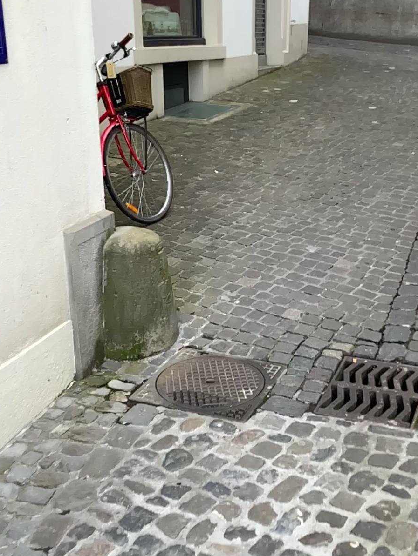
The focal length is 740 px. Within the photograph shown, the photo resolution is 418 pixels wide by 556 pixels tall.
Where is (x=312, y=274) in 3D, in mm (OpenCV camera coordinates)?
(583, -20, 4137)

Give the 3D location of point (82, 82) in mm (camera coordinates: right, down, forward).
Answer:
(-512, -793, 3075)

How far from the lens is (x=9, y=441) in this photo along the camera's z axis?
8.92ft

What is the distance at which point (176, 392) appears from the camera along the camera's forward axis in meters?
3.05

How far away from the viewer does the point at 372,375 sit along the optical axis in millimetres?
3134

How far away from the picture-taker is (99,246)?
3.22 meters

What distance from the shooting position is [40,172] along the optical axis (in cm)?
278

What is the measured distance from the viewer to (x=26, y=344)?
276 centimetres

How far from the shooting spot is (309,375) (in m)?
3.15

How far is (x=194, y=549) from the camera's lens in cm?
213

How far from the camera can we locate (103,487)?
8.05ft

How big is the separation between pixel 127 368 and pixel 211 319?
1.92ft

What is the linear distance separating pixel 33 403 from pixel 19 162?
912 millimetres

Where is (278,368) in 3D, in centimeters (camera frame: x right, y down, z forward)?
(30, 40, 321)

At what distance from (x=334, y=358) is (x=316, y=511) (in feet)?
3.61
